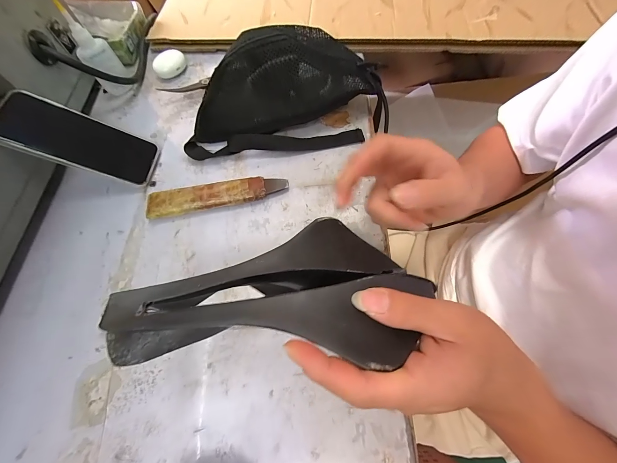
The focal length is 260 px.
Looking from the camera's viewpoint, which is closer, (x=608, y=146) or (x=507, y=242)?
(x=608, y=146)

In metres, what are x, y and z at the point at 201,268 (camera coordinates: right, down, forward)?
(-0.133, 0.046, 0.327)

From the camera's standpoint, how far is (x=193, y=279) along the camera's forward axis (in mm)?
199

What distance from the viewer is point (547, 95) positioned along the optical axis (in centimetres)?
31.5

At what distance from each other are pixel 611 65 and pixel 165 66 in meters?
0.59

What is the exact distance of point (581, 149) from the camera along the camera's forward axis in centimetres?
27.0

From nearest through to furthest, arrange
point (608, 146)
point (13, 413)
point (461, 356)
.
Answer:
point (461, 356), point (608, 146), point (13, 413)

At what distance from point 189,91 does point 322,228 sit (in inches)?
14.85

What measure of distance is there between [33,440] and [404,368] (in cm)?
37.2

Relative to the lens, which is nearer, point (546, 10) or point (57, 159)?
point (57, 159)

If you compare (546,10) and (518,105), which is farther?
(546,10)

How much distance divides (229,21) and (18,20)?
30.2 cm

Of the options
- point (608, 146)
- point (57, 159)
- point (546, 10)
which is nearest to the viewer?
point (608, 146)

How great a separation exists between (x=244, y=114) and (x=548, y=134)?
0.39 metres

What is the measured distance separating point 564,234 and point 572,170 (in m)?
0.08

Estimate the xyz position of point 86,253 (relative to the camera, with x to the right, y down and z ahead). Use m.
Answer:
(-0.286, 0.029, 0.341)

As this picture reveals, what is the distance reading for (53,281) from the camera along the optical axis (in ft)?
1.06

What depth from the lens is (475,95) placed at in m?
0.82

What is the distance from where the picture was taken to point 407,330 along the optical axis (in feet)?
0.56

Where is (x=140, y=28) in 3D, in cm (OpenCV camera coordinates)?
(-31.5, -38.0, 49.5)

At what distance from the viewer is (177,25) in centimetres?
49.1

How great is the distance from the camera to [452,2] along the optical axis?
0.50 m

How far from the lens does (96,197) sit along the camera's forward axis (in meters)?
0.37
